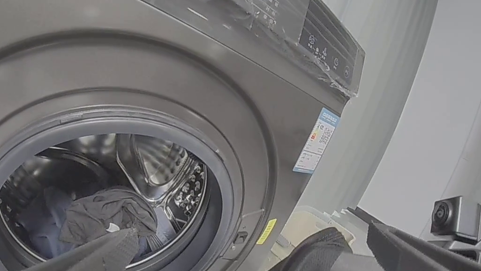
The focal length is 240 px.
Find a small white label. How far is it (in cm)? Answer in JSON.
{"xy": [318, 139], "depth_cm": 39.2}
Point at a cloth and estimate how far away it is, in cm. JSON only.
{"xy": [89, 217], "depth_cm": 36.6}
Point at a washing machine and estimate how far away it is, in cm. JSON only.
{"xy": [77, 24], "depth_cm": 15.9}
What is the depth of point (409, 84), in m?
2.155
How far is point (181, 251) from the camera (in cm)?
37.1
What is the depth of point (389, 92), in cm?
188.1
